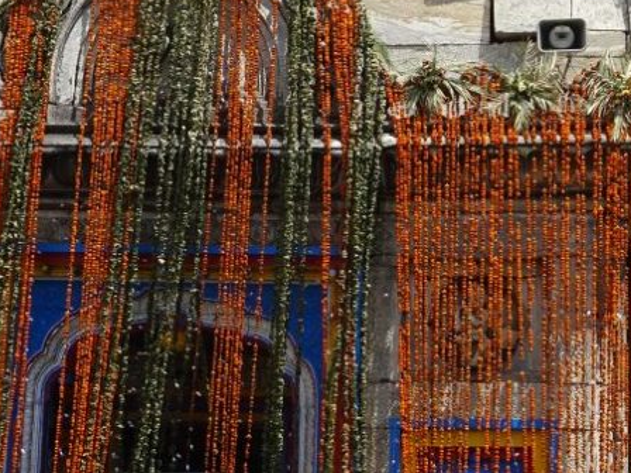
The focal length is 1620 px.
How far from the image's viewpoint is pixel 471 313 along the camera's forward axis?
497 inches

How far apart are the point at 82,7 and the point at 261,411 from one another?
146 inches

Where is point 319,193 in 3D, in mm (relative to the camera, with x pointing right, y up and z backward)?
(26, 338, -12765)

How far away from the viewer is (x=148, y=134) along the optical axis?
40.9 feet

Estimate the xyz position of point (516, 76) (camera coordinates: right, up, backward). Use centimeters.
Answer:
(156, 124, -1267)

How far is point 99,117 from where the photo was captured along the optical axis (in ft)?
40.9

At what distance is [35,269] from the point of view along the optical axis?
42.2 ft

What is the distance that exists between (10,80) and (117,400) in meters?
2.68

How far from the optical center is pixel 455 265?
12.6m

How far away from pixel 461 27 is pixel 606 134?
5.83ft

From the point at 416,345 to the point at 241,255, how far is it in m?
1.52

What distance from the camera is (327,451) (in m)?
12.2

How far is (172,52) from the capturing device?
1291 cm

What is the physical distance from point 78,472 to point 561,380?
147 inches

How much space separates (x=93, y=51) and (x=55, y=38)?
0.33 metres

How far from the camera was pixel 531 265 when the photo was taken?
12.6 meters

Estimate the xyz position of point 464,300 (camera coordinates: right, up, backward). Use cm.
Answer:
(115, -50, -1264)

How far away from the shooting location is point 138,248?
503 inches
